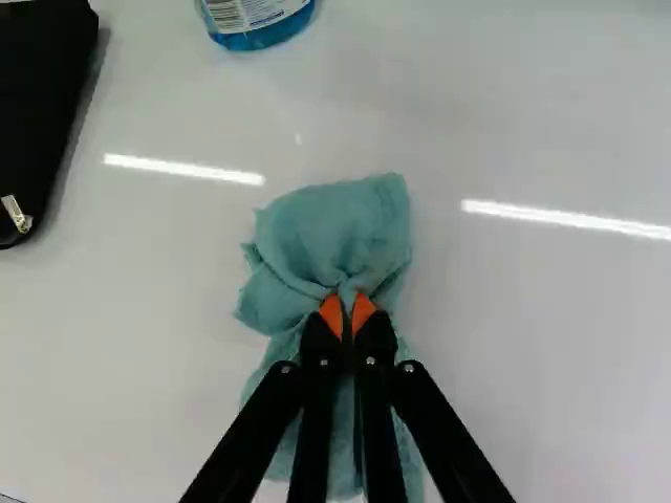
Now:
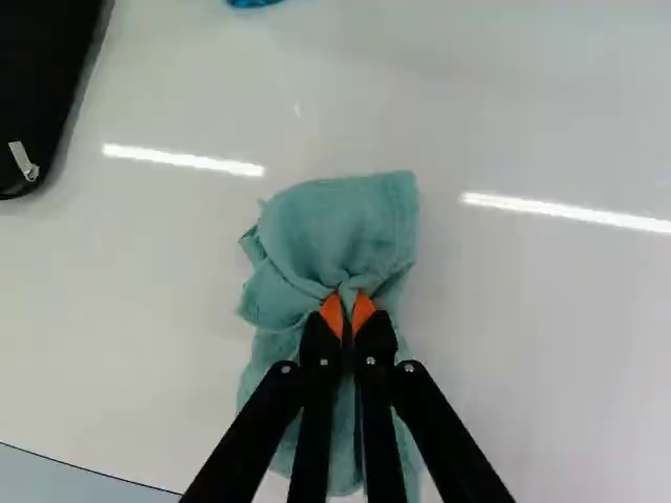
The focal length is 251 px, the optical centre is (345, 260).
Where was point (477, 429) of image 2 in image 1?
hidden
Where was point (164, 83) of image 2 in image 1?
[159, 124]
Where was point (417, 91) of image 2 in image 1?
[413, 134]
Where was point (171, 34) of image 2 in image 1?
[166, 73]
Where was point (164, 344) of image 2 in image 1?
[157, 392]
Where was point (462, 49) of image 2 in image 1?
[459, 91]
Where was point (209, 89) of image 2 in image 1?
[204, 131]
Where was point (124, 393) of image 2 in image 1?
[118, 441]
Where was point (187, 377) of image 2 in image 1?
[180, 427]
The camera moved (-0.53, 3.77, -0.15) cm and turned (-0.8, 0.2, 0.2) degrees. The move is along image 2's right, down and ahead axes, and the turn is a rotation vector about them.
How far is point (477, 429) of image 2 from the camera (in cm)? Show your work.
In image 1: hidden, so can't triangulate
Estimated depth ≈ 19.4 cm
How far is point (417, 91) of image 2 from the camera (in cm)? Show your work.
In image 1: (413, 134)
Lens distortion: small
Without the rotation = (413, 134) rotated by (0.8, -0.2, -0.2) degrees = (412, 129)
Parallax in y = 129 − 91 = 38 px
Pixels from centre = 129 − 260 = -131 px
Depth = (focal length × move down − pixels from centre × move ahead) / parallax = (251 × 3.77 − (-131) × (-0.15)) / 38 = (946.27 − 19.65) / 38 = 926.62 / 38 = 24.4 cm
